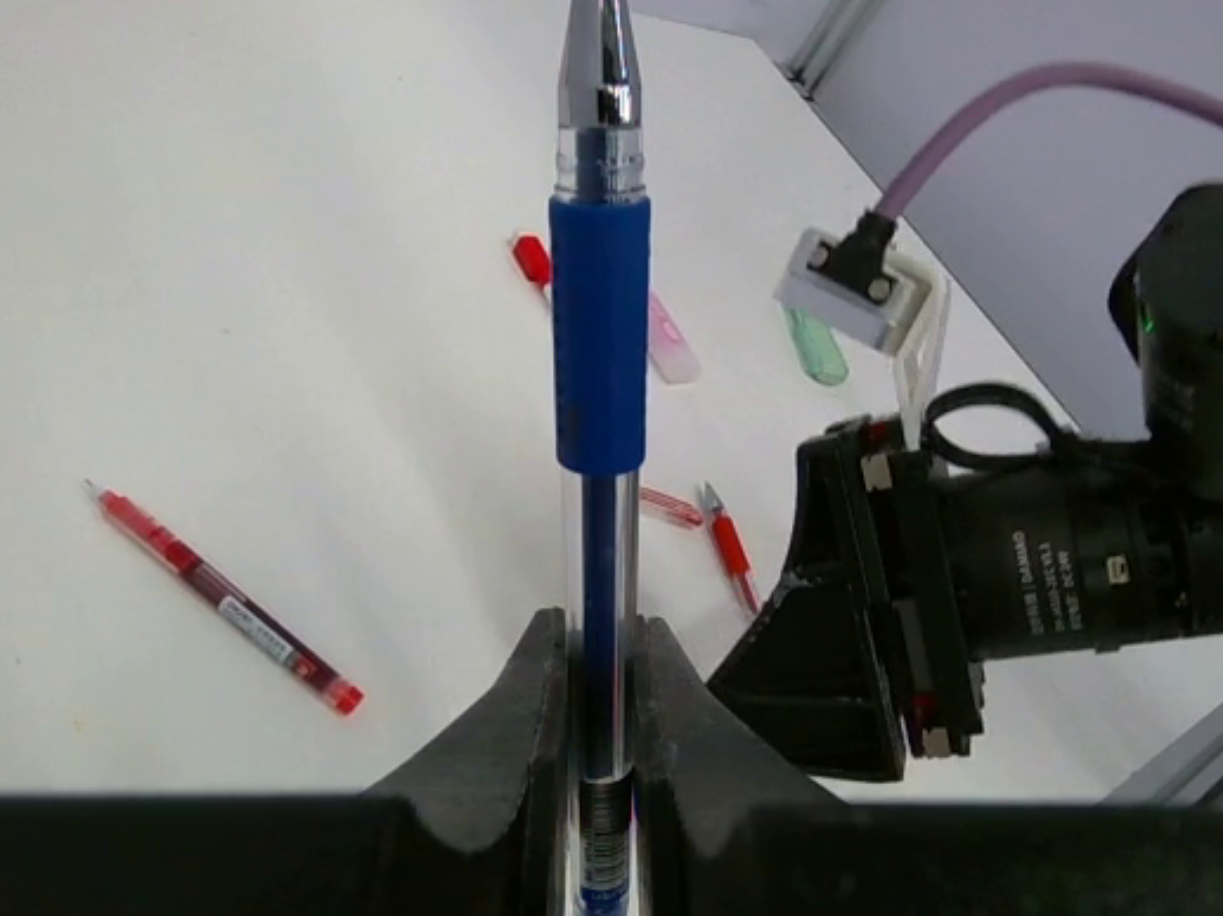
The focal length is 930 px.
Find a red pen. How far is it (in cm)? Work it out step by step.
Location: (270, 635)
Opposite edges: (87, 480), (355, 708)
Apparent size = √((355 − 87)² + (708 − 480)²) = 352 px
Physical size ≈ 12.6 cm
Distance from the camera = focal length × physical size ÷ apparent size = 930 × 12.6 ÷ 352 = 33.3 cm
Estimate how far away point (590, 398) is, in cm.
9.8
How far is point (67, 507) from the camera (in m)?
0.315
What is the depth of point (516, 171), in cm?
56.5
